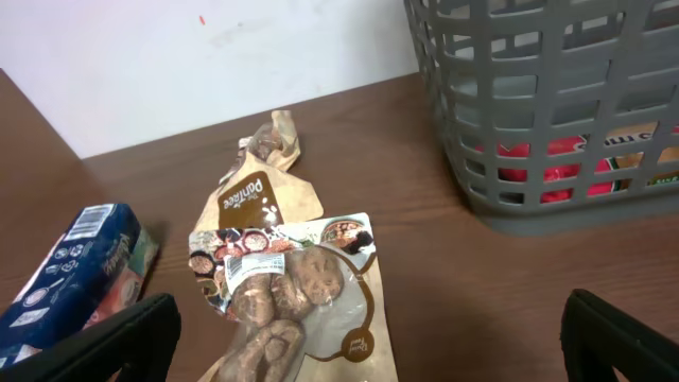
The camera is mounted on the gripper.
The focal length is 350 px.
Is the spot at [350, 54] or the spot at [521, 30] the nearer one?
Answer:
spot at [521, 30]
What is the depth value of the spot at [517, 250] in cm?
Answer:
27.8
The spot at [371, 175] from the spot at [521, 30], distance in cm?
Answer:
25.7
